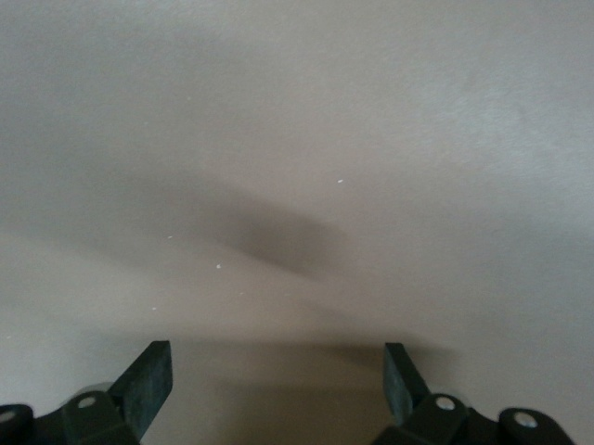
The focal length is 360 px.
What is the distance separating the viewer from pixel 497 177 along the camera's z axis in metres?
0.203

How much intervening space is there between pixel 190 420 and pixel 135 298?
0.115m

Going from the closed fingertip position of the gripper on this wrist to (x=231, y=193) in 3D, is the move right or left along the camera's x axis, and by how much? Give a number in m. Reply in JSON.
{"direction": "left", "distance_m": 0.031}

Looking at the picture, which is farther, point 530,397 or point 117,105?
point 530,397

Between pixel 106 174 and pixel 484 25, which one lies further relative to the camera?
pixel 106 174

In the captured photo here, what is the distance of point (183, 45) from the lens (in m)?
0.189

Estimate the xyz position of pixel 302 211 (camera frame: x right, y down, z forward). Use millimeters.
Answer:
(1, -9, 217)

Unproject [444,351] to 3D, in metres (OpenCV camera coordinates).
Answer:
(0.099, 0.087, 0.247)

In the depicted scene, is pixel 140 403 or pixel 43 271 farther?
pixel 43 271

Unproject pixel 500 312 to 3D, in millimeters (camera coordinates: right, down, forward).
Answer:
(131, 56, 233)

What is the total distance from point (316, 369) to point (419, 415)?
168 millimetres

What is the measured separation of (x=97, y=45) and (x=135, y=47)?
20mm

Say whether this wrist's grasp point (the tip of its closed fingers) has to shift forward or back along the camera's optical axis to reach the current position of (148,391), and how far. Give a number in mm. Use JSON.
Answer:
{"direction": "back", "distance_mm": 37}

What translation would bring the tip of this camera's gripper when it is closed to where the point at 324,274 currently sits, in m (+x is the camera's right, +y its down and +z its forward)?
(0.026, -0.031, 0.067)

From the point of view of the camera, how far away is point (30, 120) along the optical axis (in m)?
0.208

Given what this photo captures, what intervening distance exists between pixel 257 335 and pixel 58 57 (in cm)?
20.5

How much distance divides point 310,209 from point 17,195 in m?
0.185

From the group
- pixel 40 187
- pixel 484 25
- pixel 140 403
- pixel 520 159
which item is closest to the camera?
pixel 140 403

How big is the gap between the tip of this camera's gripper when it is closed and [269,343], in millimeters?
91

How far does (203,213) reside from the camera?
8.72 inches

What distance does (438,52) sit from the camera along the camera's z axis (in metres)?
0.183

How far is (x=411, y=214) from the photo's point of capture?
0.701ft

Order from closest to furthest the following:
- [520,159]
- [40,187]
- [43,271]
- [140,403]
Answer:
[140,403] < [520,159] < [40,187] < [43,271]

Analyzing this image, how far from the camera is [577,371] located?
0.246 metres

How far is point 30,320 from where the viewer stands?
0.258 meters

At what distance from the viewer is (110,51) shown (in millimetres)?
192

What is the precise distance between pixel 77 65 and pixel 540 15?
0.241 m
